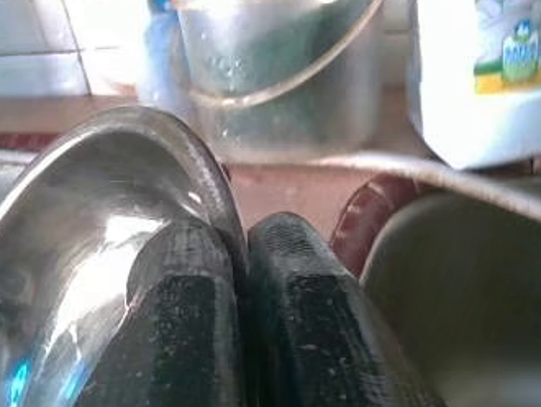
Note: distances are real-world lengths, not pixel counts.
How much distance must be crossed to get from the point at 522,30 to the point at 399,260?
0.121m

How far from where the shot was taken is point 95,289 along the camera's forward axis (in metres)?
0.188

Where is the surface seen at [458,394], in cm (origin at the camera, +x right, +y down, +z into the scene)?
(10.8, 11.2, 40.1)

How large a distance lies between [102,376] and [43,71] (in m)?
0.511

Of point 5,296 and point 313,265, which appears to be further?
point 5,296

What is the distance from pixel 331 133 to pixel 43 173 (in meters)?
0.193

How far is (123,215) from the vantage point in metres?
0.176

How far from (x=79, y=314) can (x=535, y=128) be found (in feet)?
0.772

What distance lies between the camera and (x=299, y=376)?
2.52 inches

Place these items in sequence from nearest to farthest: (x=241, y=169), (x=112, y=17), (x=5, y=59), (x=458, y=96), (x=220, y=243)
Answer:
1. (x=220, y=243)
2. (x=458, y=96)
3. (x=241, y=169)
4. (x=112, y=17)
5. (x=5, y=59)

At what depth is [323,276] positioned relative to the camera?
0.251 ft

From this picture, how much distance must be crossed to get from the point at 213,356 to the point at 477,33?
0.269 m

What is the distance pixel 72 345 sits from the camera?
19.1 centimetres

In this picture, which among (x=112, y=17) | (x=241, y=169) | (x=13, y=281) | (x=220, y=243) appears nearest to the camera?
(x=220, y=243)

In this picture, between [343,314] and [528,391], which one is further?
[528,391]

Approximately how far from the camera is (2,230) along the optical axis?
187 mm

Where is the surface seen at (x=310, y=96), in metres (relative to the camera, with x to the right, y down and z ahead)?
(0.019, -0.052, 0.328)

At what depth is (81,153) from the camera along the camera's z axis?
16.3cm

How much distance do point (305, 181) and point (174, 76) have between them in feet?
0.382

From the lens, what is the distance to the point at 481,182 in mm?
334

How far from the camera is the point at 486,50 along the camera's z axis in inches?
11.93

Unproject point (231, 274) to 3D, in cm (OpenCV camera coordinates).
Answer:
(-0.5, 0.9, 8.3)

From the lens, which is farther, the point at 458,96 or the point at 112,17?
the point at 112,17
